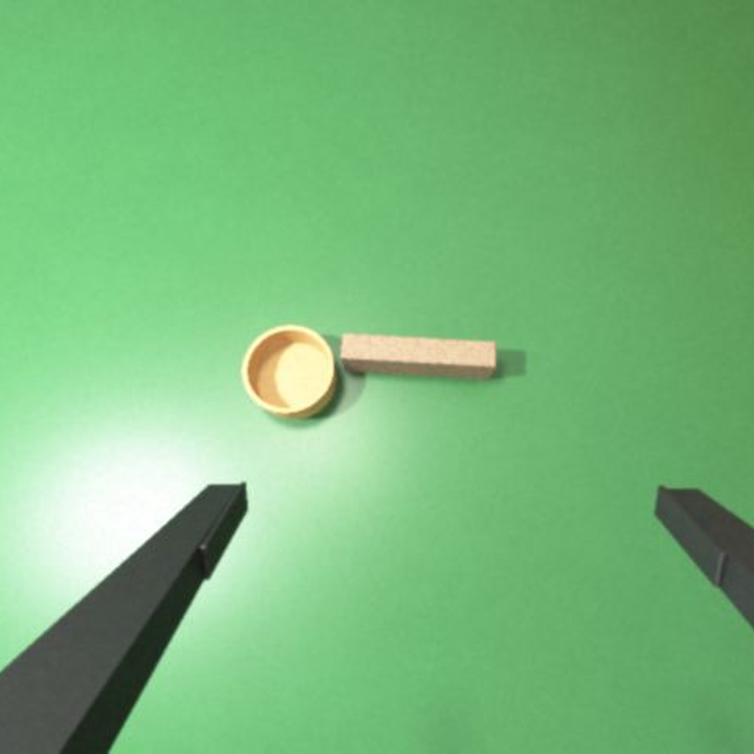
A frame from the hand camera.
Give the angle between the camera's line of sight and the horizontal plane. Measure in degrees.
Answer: 73
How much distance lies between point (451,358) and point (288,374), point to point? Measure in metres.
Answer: 0.12
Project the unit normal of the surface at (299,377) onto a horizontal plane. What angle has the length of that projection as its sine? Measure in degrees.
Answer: 0
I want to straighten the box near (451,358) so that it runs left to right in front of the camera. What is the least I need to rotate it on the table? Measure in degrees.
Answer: 4
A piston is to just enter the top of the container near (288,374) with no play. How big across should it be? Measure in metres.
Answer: 0.06
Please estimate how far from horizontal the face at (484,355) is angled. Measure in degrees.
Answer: 0
